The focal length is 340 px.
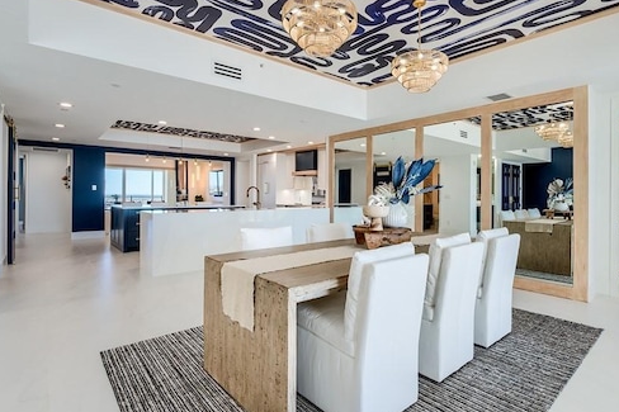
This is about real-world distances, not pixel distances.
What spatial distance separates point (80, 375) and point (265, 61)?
3829 millimetres

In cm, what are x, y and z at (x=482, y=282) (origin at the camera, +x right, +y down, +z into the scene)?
(137, 60, 262)

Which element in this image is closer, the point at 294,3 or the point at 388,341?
the point at 388,341

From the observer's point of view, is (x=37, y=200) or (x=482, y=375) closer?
(x=482, y=375)

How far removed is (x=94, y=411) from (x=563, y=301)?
14.8ft

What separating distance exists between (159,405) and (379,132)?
5.53 m

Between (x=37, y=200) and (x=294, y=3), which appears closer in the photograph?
(x=294, y=3)

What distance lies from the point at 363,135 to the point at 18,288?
18.8 feet

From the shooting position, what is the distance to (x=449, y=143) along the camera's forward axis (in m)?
5.34

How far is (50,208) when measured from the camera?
10.3m

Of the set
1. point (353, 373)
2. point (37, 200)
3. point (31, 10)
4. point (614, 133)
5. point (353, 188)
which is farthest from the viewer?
point (37, 200)

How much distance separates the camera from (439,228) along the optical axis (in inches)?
221

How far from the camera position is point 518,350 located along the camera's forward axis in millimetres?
2589

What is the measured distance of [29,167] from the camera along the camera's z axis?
997 centimetres

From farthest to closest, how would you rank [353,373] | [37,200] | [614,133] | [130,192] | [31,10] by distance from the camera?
[130,192], [37,200], [614,133], [31,10], [353,373]

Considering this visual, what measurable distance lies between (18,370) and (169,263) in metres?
2.78

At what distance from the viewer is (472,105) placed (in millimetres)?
4765

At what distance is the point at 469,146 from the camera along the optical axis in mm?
4987

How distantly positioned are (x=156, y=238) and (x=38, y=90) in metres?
2.32

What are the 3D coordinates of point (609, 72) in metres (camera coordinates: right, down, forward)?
(3.16, -1.40, 3.30)

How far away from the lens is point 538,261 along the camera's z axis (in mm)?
4354

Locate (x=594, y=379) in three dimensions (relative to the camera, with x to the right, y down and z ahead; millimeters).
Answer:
(1879, 1142, 2145)

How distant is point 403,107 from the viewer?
5.27 metres
